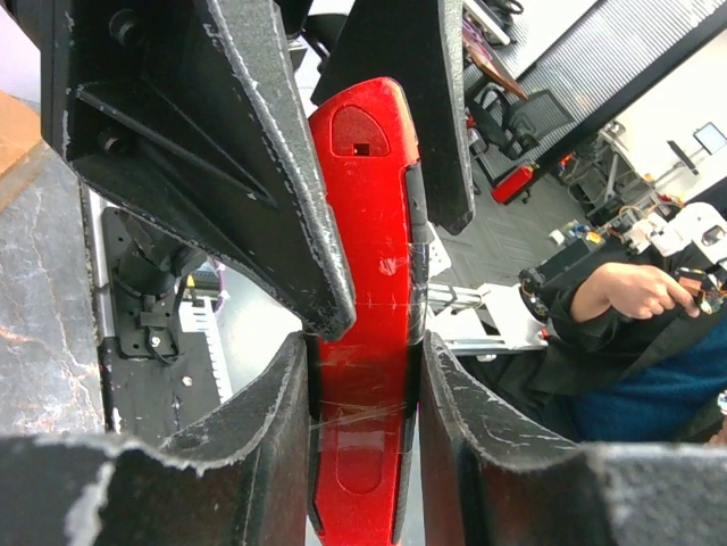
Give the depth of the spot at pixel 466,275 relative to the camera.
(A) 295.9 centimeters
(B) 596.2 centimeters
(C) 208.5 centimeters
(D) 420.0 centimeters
A
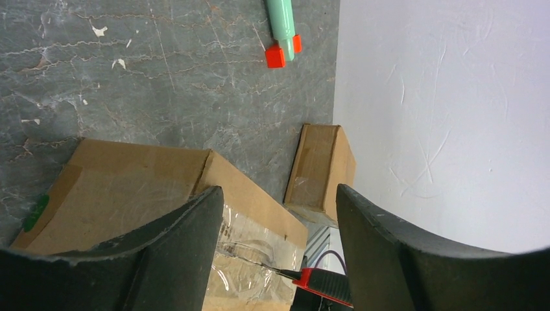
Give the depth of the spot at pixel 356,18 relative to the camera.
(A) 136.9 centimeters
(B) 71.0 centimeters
B
